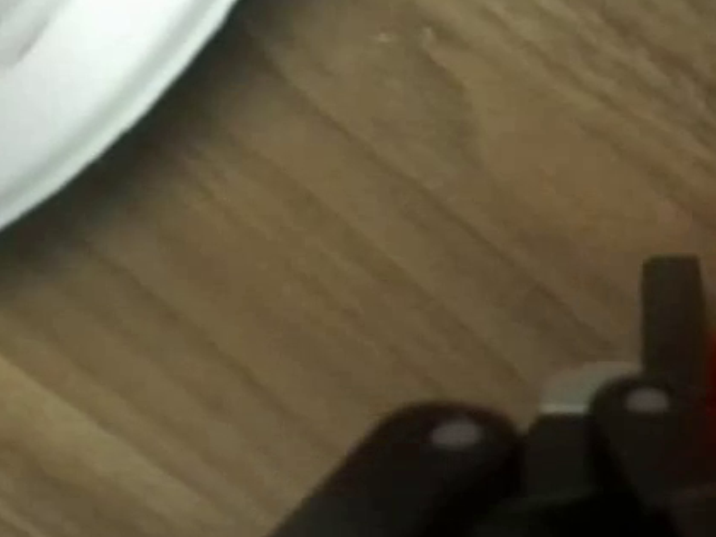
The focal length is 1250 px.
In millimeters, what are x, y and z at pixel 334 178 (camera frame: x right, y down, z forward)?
(-3, -13, 183)

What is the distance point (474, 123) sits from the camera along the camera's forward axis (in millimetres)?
176

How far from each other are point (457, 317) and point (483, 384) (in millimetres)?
10

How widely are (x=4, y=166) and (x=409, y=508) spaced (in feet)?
0.284

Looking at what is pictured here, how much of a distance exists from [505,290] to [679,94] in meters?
0.038

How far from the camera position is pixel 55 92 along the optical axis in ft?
0.557

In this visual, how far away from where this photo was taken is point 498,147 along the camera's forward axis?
0.176m

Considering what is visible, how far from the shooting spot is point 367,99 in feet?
0.587

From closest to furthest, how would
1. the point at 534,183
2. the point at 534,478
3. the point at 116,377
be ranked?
the point at 534,478, the point at 534,183, the point at 116,377

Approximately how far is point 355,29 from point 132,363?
0.194 feet

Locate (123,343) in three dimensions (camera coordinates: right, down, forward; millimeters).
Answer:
(-33, 10, 195)

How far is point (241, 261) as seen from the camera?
0.188m

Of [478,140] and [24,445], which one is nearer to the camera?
[478,140]

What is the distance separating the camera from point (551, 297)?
179 mm

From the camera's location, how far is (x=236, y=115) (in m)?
0.184

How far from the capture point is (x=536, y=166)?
0.575 feet

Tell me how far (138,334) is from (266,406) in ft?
0.069

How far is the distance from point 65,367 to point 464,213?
0.063 metres

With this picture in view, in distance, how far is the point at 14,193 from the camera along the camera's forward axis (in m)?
0.174

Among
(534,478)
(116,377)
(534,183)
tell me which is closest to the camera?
(534,478)

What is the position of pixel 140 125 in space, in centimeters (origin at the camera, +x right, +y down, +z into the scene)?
(-3.0, -2.1, 18.8)

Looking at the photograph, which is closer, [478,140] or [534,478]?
[534,478]
